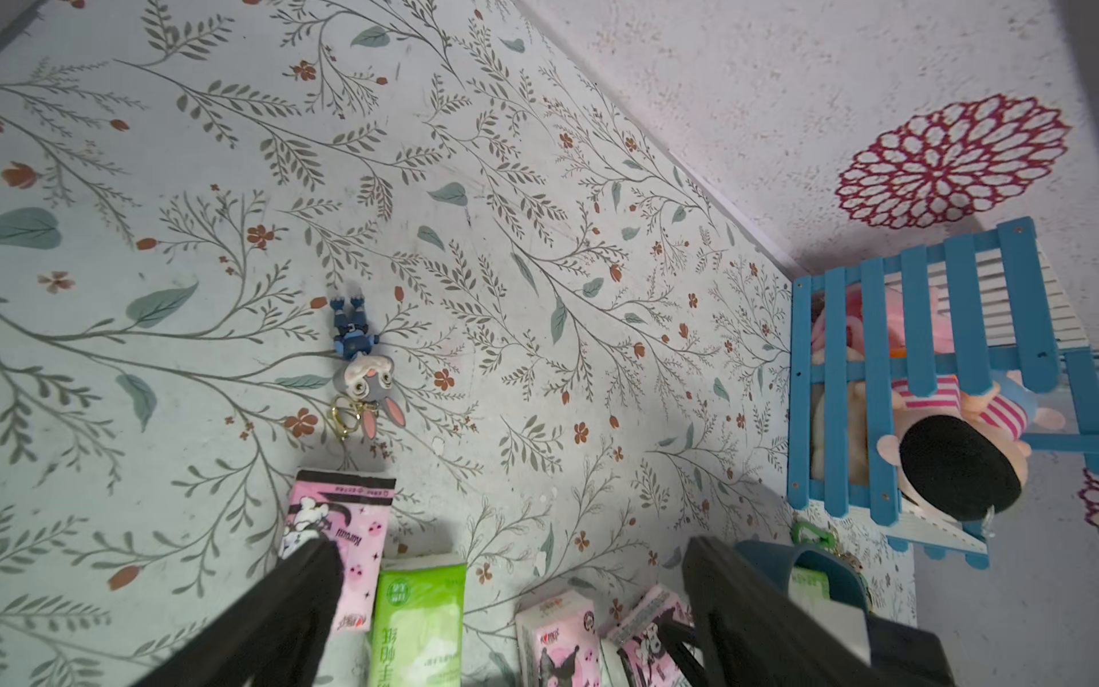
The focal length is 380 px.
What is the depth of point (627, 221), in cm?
40.6
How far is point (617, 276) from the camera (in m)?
0.384
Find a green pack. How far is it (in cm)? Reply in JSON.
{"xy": [421, 585], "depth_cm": 22.0}
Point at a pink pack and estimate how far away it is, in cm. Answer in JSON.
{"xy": [341, 504], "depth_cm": 20.5}
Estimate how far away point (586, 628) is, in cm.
27.0
